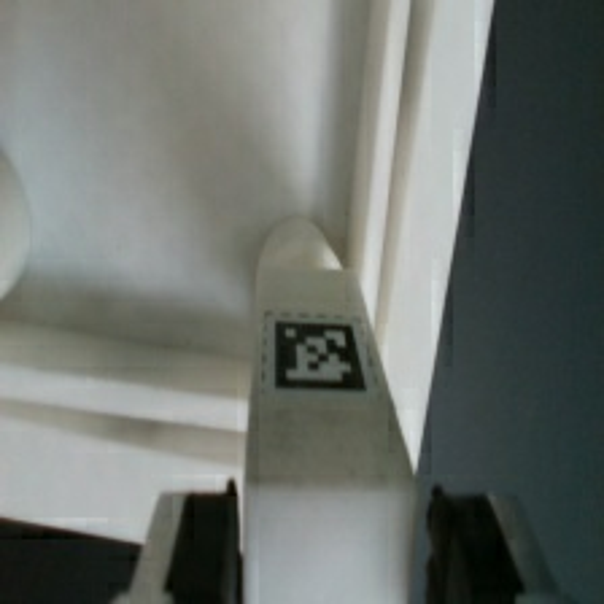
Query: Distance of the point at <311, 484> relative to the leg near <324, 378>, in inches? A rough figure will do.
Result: 1 inch
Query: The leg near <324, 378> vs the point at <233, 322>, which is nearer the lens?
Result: The leg near <324, 378>
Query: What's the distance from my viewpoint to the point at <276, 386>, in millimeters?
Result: 92 millimeters
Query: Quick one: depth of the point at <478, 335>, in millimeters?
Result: 193 millimeters
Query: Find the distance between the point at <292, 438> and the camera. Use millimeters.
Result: 83 millimeters
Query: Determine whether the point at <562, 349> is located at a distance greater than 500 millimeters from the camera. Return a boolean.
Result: False
